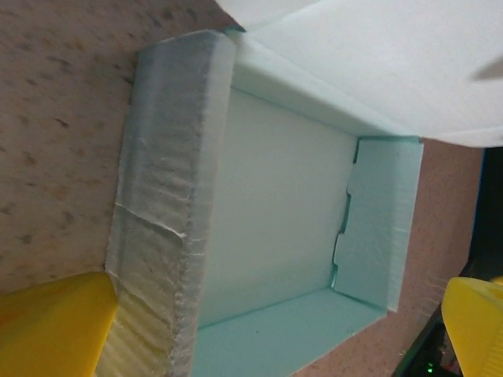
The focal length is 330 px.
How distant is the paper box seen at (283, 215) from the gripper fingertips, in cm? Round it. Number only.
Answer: 7
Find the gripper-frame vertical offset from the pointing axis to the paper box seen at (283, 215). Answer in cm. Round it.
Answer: 2 down
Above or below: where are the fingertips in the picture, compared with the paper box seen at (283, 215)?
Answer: below
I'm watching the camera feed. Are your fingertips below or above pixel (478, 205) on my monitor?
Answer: below
